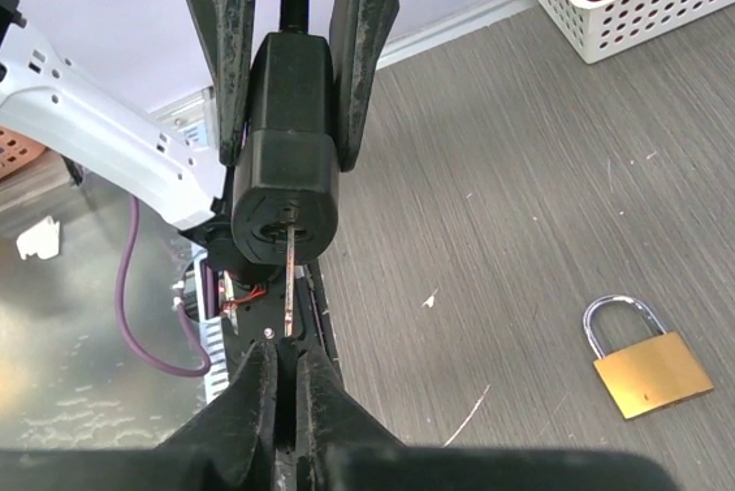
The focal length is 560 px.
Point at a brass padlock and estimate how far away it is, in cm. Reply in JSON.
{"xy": [651, 371], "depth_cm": 43.2}
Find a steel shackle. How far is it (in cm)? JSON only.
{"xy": [605, 300], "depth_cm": 47.7}
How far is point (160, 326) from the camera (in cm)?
63.7
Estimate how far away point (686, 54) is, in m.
0.55
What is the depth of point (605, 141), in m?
0.54
